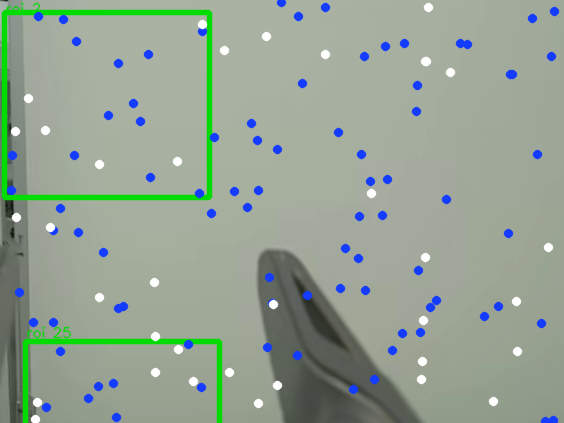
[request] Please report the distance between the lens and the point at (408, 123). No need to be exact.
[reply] 0.74 metres.
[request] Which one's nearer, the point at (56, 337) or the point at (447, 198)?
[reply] the point at (447, 198)
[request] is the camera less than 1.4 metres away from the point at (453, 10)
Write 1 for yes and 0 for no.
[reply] 1
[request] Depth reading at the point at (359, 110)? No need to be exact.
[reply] Roughly 0.74 metres.
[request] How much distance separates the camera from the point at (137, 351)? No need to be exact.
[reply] Around 0.85 metres.
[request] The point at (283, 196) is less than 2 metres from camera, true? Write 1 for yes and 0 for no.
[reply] 1
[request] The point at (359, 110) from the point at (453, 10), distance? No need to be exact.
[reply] Straight line: 0.14 metres.
